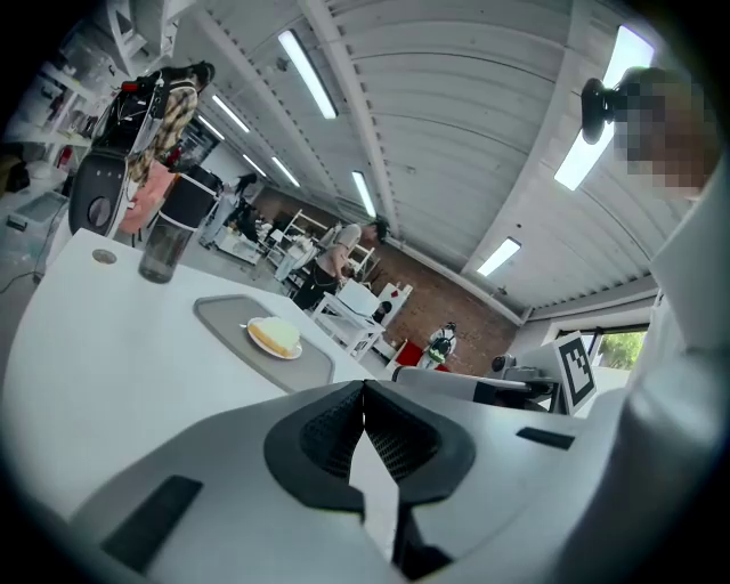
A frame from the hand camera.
- Which one is more in the foreground, the bread seen at (275, 333) or the point at (381, 398)? Answer in a sentence.
- It's the point at (381, 398).
- What's the range from the camera to the point at (423, 374) (m)? Answer in a sentence.
- That's 0.12 meters.
- I'm trying to figure out if the point at (388, 295) or the point at (342, 378) is closer to the camera. Which? Answer in a sentence.
- The point at (342, 378) is nearer.
- Give the depth of the point at (403, 308) relative to the camera. Give it in m. Answer in a sentence.
- I'd say 4.08 meters.
- Length of the straight line joining the point at (423, 374) and the bread seen at (275, 333) (m)? Answer in a sentence.
- My estimate is 0.37 meters.
